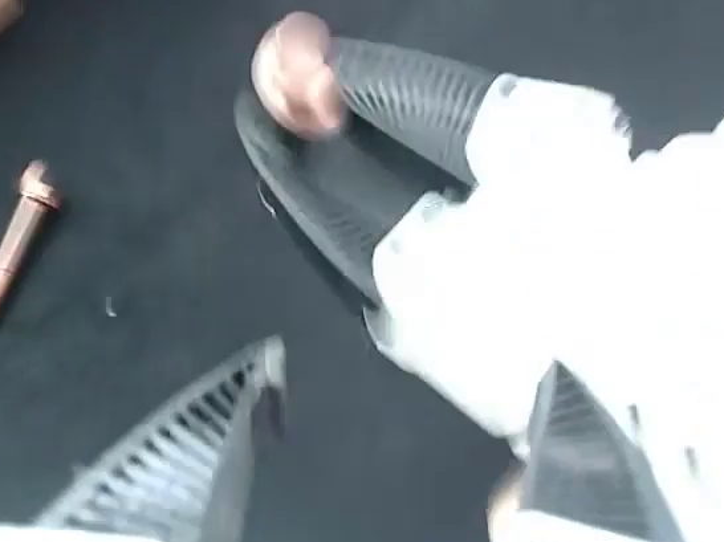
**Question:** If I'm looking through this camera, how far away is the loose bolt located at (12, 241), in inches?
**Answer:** 10.6

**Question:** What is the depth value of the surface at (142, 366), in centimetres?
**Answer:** 27.5

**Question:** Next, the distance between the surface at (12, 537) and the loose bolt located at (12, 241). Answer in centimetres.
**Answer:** 23.5

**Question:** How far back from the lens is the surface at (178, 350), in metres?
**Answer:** 0.281

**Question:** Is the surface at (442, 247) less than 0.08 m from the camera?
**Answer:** no

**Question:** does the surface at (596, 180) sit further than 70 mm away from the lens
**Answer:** yes

